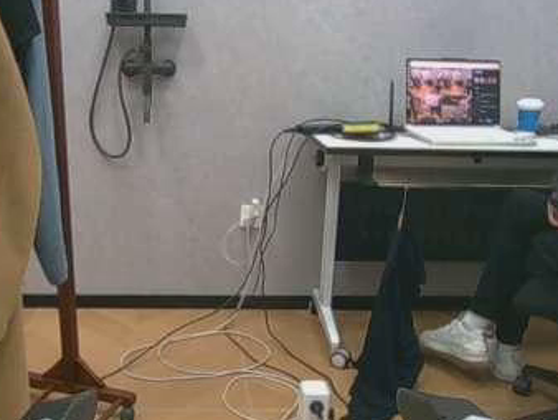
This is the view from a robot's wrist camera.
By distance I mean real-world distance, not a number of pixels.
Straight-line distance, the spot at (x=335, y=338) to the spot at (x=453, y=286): 0.72 metres.
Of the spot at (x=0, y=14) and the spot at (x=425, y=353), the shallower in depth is the spot at (x=0, y=14).
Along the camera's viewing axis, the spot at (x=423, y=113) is 2.30 metres out.
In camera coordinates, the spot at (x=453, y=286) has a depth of 2.70 metres.
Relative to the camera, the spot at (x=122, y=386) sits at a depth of 1.97 metres.
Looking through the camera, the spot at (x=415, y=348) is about 2.05 metres away.
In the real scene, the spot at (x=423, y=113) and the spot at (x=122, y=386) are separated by 1.35 metres, point to point.
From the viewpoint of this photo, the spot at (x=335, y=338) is 2.22 metres away.
